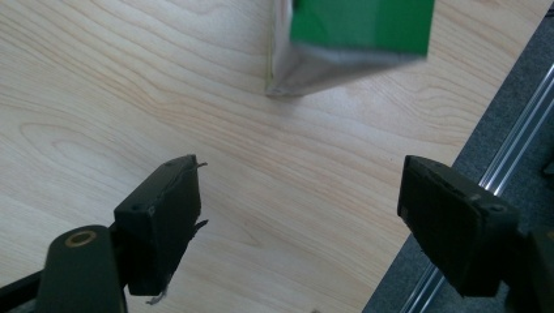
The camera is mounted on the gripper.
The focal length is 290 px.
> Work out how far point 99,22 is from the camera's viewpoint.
0.173 metres.
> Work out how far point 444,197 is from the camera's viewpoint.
0.074 metres.
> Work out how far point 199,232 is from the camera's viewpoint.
0.202 metres.
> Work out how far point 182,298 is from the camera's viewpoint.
0.208 metres.
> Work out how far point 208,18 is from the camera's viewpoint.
0.179 metres.
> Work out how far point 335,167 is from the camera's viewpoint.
0.204 metres.
